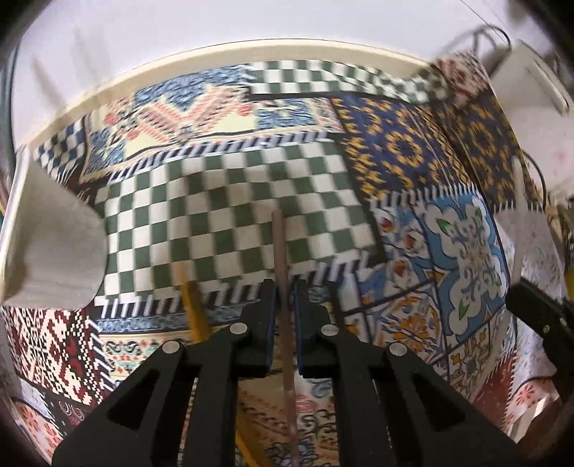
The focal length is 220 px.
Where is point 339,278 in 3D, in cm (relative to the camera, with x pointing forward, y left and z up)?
(13.4, -3.3, -2.9)

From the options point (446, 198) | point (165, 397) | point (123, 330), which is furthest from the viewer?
point (446, 198)

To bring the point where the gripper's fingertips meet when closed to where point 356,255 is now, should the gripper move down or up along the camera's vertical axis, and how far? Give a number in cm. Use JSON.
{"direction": "up", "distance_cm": 1.9}

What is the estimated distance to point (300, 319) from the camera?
8.5 centimetres

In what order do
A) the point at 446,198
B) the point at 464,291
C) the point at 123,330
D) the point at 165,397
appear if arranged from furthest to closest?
the point at 446,198 > the point at 464,291 > the point at 123,330 > the point at 165,397

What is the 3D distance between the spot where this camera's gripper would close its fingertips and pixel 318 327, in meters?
0.051

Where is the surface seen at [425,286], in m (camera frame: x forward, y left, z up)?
(0.137, -0.102, -0.041)

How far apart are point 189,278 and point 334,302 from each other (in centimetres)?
9.0

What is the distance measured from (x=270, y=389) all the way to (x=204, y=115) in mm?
211

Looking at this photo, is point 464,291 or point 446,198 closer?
point 464,291

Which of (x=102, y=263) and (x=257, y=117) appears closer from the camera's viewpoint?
(x=102, y=263)

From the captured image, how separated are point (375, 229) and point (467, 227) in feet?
0.366

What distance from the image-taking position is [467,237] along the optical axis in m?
0.156

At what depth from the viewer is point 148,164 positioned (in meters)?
0.142

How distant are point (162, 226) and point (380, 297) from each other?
6.00 inches

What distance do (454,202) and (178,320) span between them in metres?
0.247

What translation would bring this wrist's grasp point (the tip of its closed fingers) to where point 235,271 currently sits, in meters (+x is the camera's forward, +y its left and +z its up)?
(-0.002, 0.031, 0.011)

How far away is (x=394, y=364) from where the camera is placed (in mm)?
57

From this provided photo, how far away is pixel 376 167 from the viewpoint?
165mm

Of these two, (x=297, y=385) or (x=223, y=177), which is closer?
(x=297, y=385)

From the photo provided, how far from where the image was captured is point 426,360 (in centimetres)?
12.0

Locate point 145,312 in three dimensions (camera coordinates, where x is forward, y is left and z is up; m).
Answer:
(0.112, 0.090, -0.052)

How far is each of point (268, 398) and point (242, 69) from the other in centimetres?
26.2

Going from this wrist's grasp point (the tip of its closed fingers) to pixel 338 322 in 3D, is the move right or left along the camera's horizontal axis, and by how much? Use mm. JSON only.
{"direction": "right", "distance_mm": 32}

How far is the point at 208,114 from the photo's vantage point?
162 millimetres

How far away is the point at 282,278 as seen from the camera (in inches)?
4.91

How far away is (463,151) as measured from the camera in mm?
194
